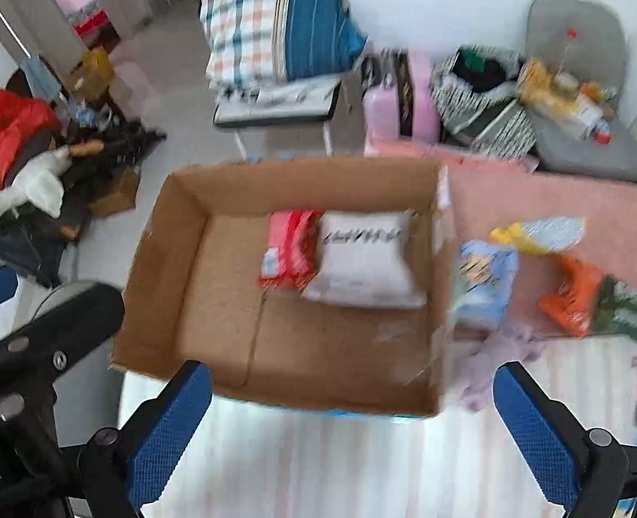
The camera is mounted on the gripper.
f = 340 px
Report the depth value at the white soft pack located at x=366, y=259. (in m) Roughly is fine. -> The camera is 0.34 meters from the white soft pack located at x=366, y=259.
Give the 3D distance separating the orange pack located at x=572, y=298 and the green pack located at x=630, y=311. (in m) Roughly is fine. -> Somewhere around 0.09 meters.
Any idea how far the open cardboard box located at x=223, y=311 is from the red packet located at x=286, y=251, in m? Roughly is fine. -> roughly 0.11 meters
